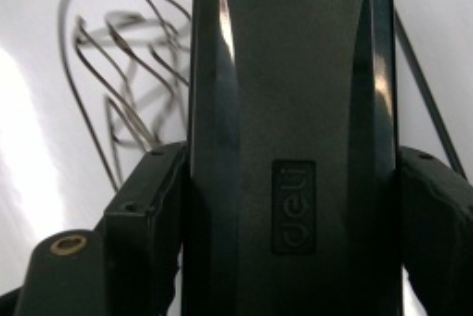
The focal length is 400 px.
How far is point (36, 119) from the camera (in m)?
0.12
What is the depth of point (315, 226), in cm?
7.8
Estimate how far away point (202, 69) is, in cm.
8.2
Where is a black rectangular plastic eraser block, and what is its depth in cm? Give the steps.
Pixel: (292, 226)
Opposite edges: (191, 157), (394, 157)
Apparent size = 394 - 191 = 203 px
Real size ~ 4.1 cm
Distance from the camera = focal length * real size / apparent size = 400 * 4.1 / 203 = 8.1 cm
